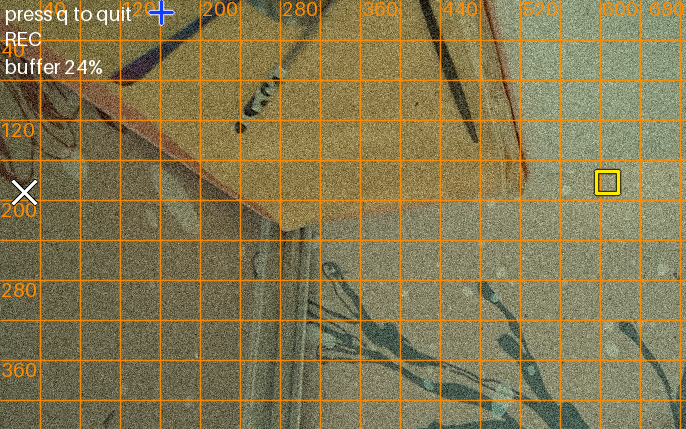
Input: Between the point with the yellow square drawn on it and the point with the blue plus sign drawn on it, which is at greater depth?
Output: The more distant is the point with the yellow square drawn on it.
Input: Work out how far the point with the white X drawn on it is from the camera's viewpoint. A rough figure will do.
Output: Roughly 348 millimeters from the viewpoint.
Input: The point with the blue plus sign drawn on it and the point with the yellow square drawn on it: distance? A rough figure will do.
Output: About 357 millimeters.
